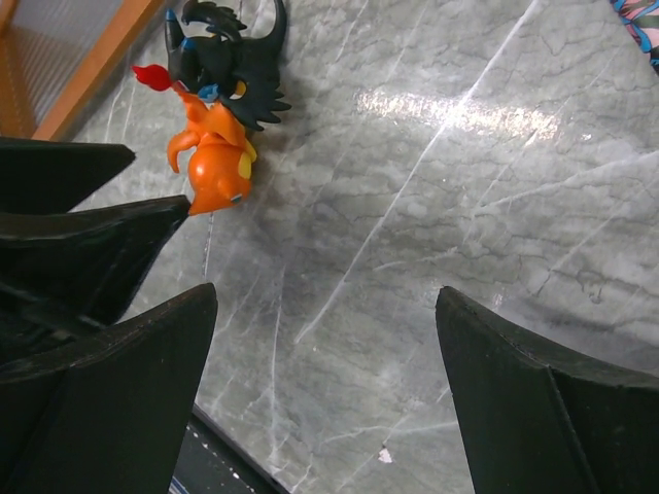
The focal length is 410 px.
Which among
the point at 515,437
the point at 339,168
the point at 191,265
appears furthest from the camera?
the point at 191,265

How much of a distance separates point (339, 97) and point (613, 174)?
132mm

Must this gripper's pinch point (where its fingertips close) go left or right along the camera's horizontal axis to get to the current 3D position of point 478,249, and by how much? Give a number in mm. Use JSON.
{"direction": "right", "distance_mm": 67}

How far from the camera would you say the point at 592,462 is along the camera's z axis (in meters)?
0.060

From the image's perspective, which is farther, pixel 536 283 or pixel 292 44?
pixel 292 44

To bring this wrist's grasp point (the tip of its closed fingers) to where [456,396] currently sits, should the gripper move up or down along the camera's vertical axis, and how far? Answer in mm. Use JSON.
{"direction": "down", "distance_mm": 28}

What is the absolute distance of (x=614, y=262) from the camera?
14.8 centimetres

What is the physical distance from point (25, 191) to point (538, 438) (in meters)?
0.253

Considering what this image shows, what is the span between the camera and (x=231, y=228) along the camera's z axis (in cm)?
28.0

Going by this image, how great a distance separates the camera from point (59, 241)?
0.160m

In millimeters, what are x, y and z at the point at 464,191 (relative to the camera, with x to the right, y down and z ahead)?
(57, -23, 179)

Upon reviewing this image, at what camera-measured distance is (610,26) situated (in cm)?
14.2

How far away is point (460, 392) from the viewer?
118 millimetres

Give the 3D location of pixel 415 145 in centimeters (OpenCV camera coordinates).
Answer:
(3.7, -4.7, 19.1)

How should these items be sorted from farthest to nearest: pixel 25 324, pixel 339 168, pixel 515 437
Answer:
pixel 339 168 > pixel 25 324 > pixel 515 437

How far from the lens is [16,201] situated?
0.210 meters

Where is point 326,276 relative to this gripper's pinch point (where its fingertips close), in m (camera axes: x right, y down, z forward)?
(-0.001, 0.000, 0.082)

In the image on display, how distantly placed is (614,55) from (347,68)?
11.8cm

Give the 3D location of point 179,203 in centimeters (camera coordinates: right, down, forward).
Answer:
(-8.7, -2.3, 22.2)

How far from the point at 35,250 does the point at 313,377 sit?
157 mm

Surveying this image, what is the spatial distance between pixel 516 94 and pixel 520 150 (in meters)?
0.023

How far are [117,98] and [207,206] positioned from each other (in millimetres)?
203

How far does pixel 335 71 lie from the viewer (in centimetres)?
21.5

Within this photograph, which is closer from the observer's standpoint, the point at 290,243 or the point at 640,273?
the point at 640,273

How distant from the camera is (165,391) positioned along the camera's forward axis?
10.7cm

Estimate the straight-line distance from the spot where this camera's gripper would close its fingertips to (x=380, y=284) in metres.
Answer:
0.067

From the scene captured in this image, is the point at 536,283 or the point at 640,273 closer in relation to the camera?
the point at 640,273
